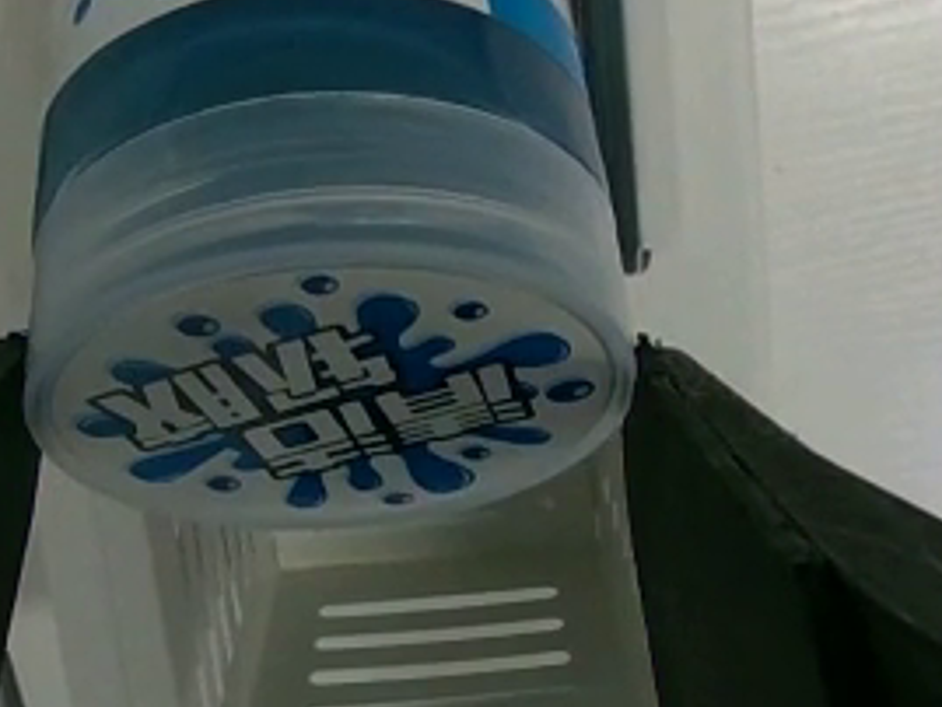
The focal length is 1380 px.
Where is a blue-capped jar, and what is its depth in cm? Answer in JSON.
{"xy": [337, 306], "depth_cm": 12.0}
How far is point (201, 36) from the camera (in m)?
0.129
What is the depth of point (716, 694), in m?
0.107
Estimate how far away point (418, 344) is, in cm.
12.6
